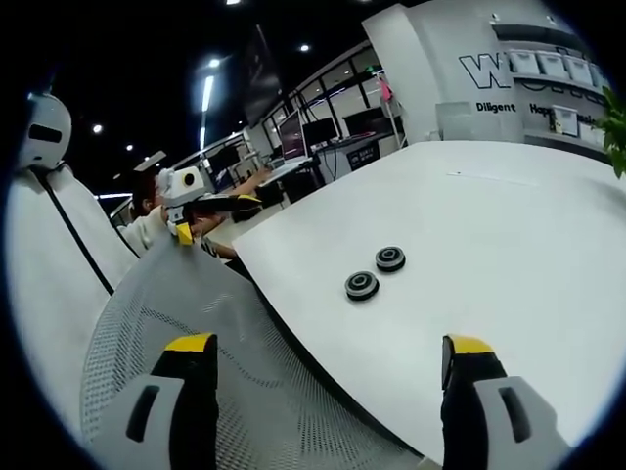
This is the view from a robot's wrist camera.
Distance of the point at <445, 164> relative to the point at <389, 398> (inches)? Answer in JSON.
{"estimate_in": 27.9}
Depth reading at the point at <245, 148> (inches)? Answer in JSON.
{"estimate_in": 184.2}
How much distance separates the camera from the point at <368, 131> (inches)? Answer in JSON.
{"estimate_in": 99.9}
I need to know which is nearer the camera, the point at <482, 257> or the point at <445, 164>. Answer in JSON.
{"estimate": "point at <482, 257>"}
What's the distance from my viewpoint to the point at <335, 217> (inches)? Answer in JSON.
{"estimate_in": 20.0}
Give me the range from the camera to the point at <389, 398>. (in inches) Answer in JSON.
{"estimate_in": 5.5}
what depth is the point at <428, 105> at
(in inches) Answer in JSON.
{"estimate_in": 73.5}
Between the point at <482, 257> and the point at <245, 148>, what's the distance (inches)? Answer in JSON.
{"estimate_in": 216.2}
